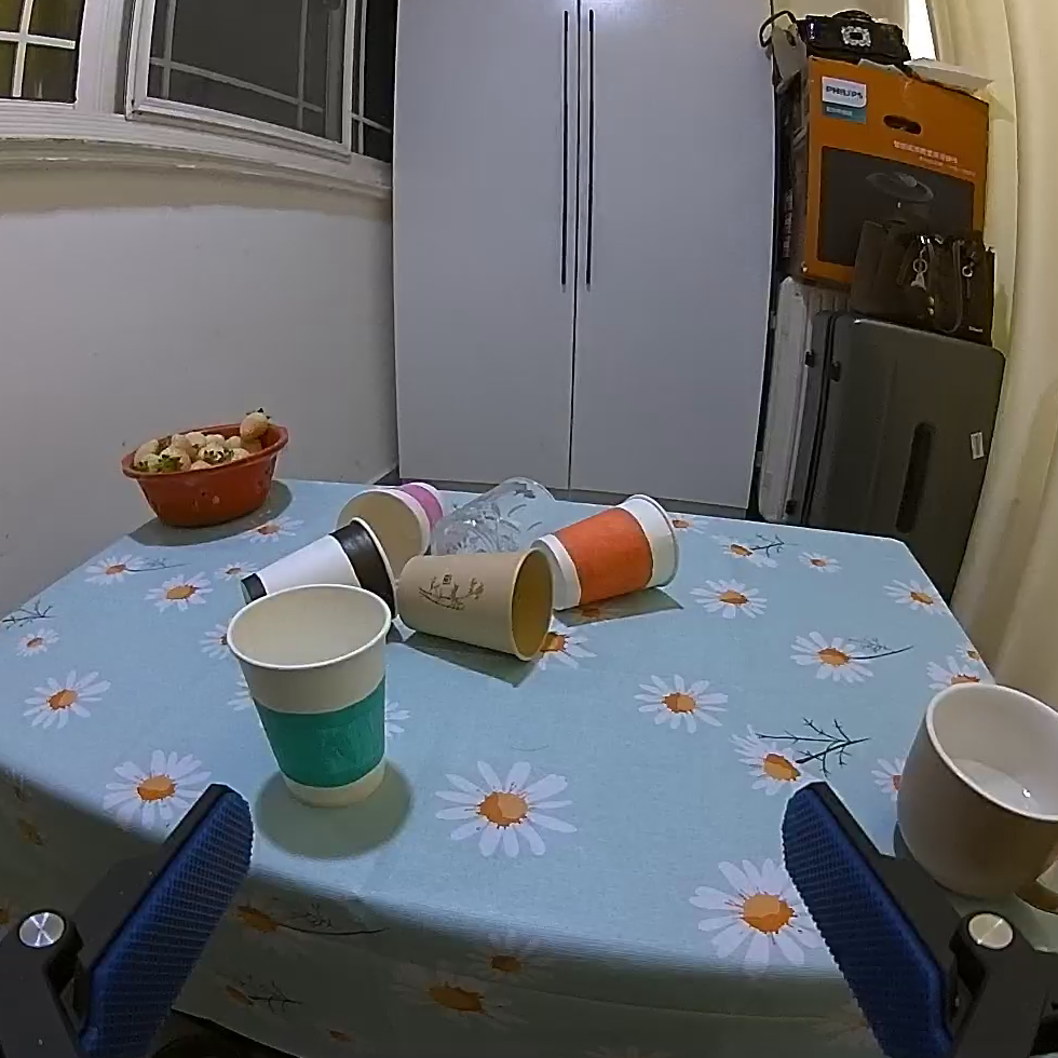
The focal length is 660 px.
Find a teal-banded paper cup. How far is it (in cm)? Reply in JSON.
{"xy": [337, 733], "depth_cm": 28.3}
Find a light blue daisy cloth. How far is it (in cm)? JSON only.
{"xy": [559, 919], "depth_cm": 25.2}
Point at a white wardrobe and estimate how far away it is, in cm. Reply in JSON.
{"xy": [583, 80], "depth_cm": 128.4}
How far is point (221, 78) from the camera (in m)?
0.872
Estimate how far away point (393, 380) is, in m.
1.860
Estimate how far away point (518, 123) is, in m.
1.380
